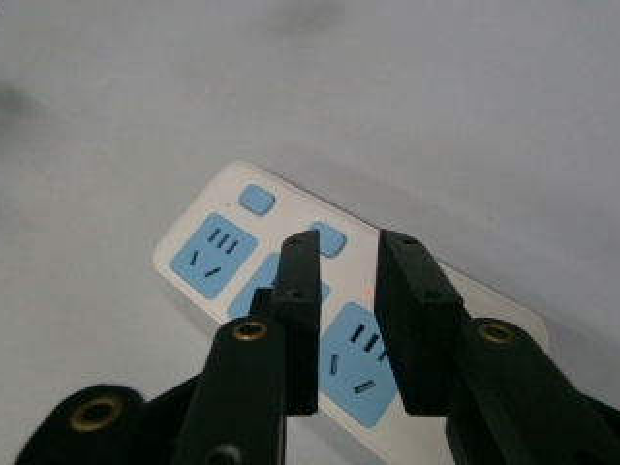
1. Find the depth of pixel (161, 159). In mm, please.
I'd estimate 279 millimeters.
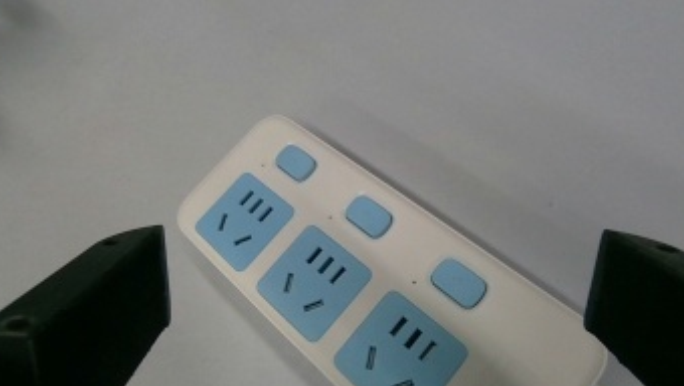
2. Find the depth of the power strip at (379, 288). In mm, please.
I'd estimate 157 millimeters.
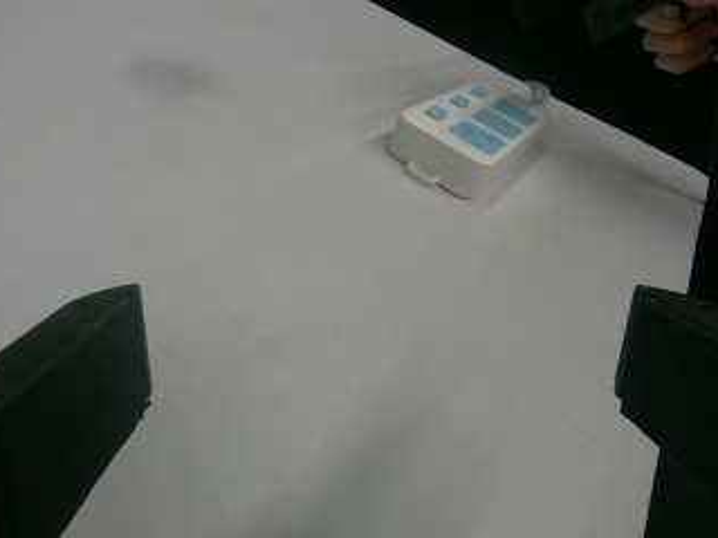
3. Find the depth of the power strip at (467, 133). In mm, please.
I'd estimate 329 millimeters.
